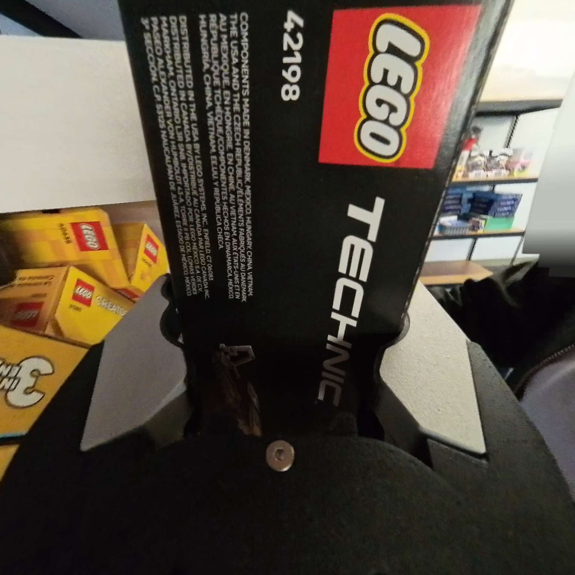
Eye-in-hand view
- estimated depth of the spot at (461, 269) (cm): 310.7
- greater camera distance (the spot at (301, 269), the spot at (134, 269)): spot at (134, 269)
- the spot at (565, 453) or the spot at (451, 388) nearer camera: spot at (451, 388)
